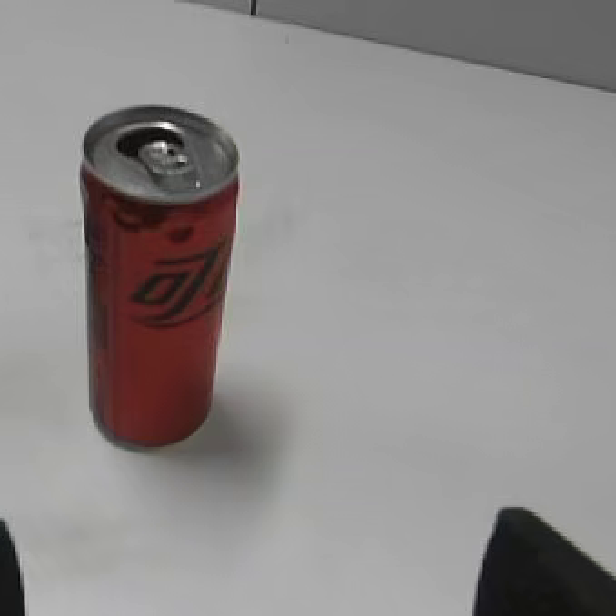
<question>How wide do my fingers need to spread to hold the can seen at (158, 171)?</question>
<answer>approximately 5.0cm</answer>
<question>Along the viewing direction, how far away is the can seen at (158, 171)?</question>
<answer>approximately 29.2cm</answer>
